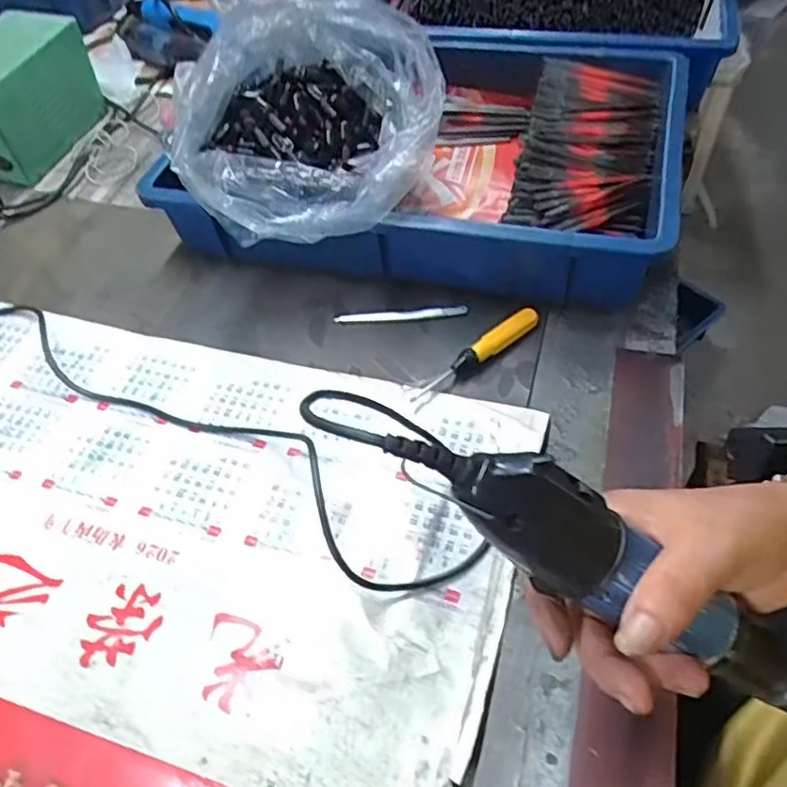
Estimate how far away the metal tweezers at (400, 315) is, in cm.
53.3
